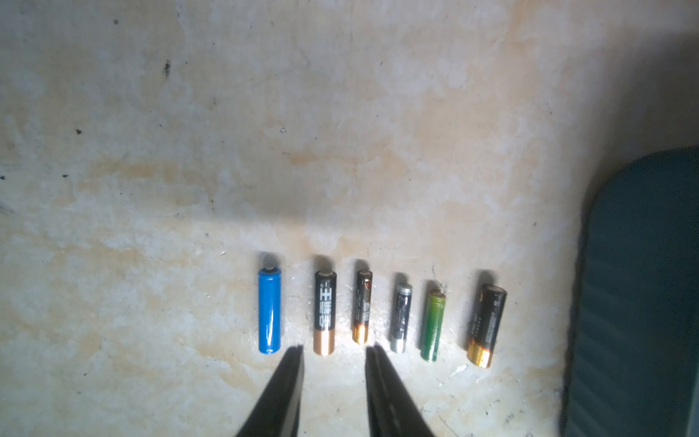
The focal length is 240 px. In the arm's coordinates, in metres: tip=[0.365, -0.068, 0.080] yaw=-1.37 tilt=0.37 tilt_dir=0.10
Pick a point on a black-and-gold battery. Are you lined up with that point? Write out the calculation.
Black-and-gold battery: pixel (362, 290)
Spot straight below the gripper: (337, 298)
Offset right in the picture ≈ 0.015 m
Offset up in the picture ≈ 0.004 m
Picture right, in the arm's axes = (cos(yaw), sin(yaw)) = (cos(-1.37), sin(-1.37)) = (0.199, -0.980)
Picture up, in the arm's axes = (-sin(yaw), cos(yaw)) = (0.980, 0.199)
Move = offset right * picture right + offset up * picture up = 0.015 * (0.199, -0.980) + 0.004 * (0.980, 0.199) = (0.007, -0.014) m
Goal = tip + move = (0.365, -0.068) + (0.007, -0.014) = (0.372, -0.082) m
Length of the move = sqrt(0.007^2 + (-0.014)^2) = 0.016 m
Lined up (within 0.02 m)? 0.016 < 0.02, so yes
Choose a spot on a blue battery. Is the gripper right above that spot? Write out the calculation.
Blue battery: pixel (270, 275)
Spot straight below the gripper: (337, 298)
Offset right in the picture ≈ -0.040 m
Offset up in the picture ≈ 0.015 m
Picture right, in the arm's axes = (cos(yaw), sin(yaw)) = (cos(-1.37), sin(-1.37)) = (0.199, -0.980)
Picture up, in the arm's axes = (-sin(yaw), cos(yaw)) = (0.980, 0.199)
Move = offset right * picture right + offset up * picture up = -0.040 * (0.199, -0.980) + 0.015 * (0.980, 0.199) = (0.007, 0.042) m
Goal = tip + move = (0.365, -0.068) + (0.007, 0.042) = (0.372, -0.026) m
Length of the move = sqrt(0.007^2 + 0.042^2) = 0.043 m
Lined up (within 0.02 m)? 0.043 >= 0.02, so no
